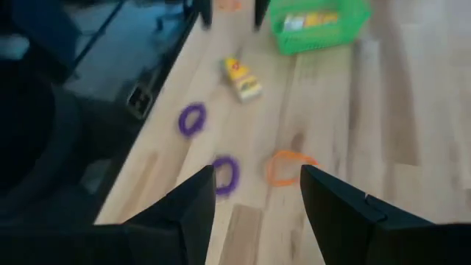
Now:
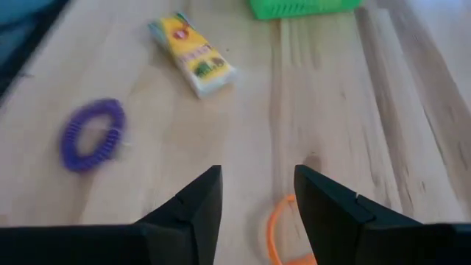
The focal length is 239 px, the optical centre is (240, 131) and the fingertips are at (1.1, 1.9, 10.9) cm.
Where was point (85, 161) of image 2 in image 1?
[188, 132]
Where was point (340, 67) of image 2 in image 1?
[330, 83]
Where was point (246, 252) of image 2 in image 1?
[255, 178]
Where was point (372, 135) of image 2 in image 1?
[339, 124]
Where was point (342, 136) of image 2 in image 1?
[320, 124]
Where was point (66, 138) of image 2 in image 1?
[181, 120]
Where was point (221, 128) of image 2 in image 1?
[252, 118]
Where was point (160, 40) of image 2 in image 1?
[224, 70]
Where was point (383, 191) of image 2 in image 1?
[337, 155]
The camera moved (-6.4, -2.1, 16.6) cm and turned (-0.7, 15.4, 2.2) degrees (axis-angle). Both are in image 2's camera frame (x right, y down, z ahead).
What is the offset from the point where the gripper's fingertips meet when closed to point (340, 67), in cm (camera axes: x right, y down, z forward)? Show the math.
Same point in image 1: (330, 83)
Lens distortion: small
Corrected for the turn = (330, 83) rotated by (0.7, -15.4, -2.2) degrees = (260, 81)
Shift in x = 260 - 340 = -80 px
Pixels from centre = 260 - 240 = 20 px
Depth = (focal length * move right - pixels from centre * move ahead) / shift = (239 * (-6.4) - 20 * 16.6) / (-80) = (-1529.6 - 332) / (-80) = -1861.6 / (-80) = 23.3 cm
Right of the camera = (x - centre x) * depth / focal length = (340 - 240) * 23.3 / 239 = 9.7 cm
Down from the camera = (y - centre y) * depth / focal length = (67 - 131) * 23.3 / 239 = -6.2 cm
From the fingertips = (right, down, depth) - fingertips = (9.7, -6.2, 23.3) - (1.1, 1.9, 10.9) = (8.6, -8.1, 12.4) cm
Would the fingertips close on that exact spot? no
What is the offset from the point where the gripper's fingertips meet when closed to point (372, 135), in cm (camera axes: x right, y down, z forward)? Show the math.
Same point in image 1: (339, 124)
Lens distortion: small
Corrected for the turn = (339, 124) rotated by (0.7, -15.4, -2.2) degrees = (269, 119)
Shift in x = 269 - 372 = -103 px
Pixels from centre = 269 - 240 = 29 px
Depth = (focal length * move right - pixels from centre * move ahead) / shift = (239 * (-6.4) - 29 * 16.6) / (-103) = (-1529.6 - 481.4) / (-103) = -2011 / (-103) = 19.5 cm
Right of the camera = (x - centre x) * depth / focal length = (372 - 240) * 19.5 / 239 = 10.8 cm
Down from the camera = (y - centre y) * depth / focal length = (135 - 131) * 19.5 / 239 = 0.3 cm
From the fingertips = (right, down, depth) - fingertips = (10.8, 0.3, 19.5) - (1.1, 1.9, 10.9) = (9.7, -1.6, 8.6) cm
Would the fingertips close on that exact spot? no
